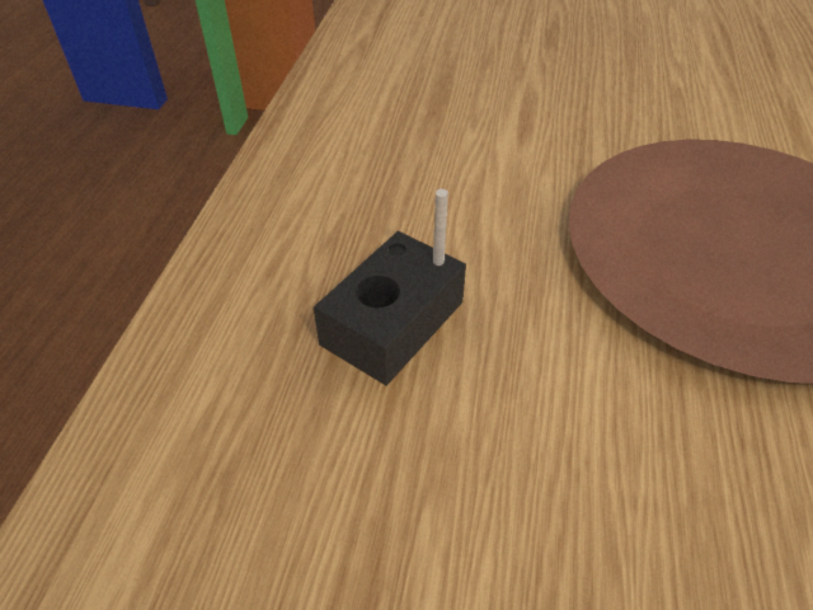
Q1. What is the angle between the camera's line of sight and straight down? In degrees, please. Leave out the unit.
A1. 42

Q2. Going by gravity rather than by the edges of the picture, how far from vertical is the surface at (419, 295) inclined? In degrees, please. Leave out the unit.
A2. 90

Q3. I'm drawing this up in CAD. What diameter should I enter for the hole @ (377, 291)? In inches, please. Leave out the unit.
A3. 1.1

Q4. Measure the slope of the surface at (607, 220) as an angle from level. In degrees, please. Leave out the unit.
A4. 9

